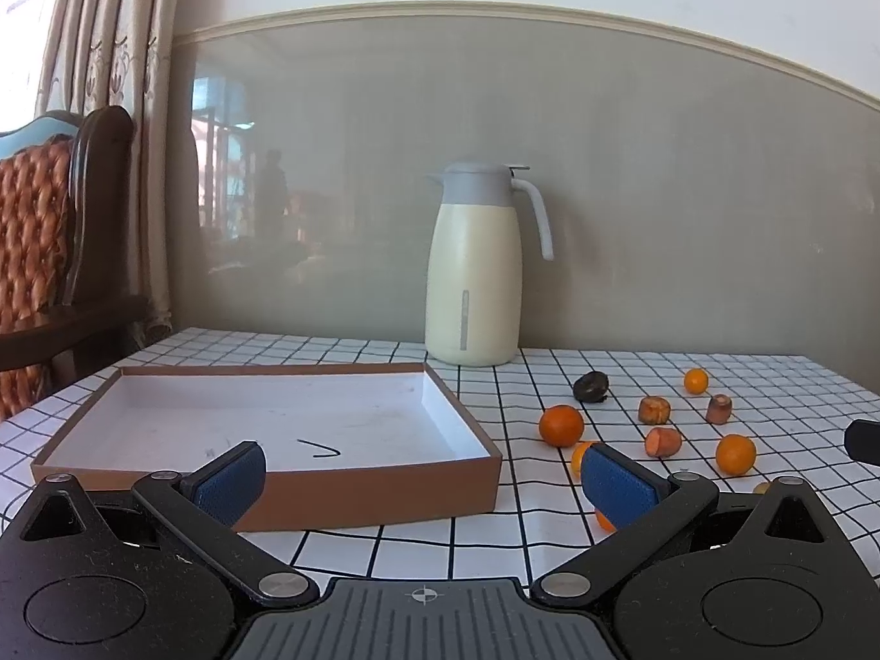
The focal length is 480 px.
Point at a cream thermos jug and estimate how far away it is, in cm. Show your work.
Location: (473, 288)
Endpoints: (484, 365), (495, 165)
Size in pixels = √((495 - 484)² + (365 - 165)²) = 200 px
Physical size ≈ 26.4 cm
Depth = focal length · physical size / size in pixels = 480 · 26.4 / 200 = 63.4 cm
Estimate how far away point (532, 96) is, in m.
0.690
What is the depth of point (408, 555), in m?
0.274
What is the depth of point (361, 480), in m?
0.291
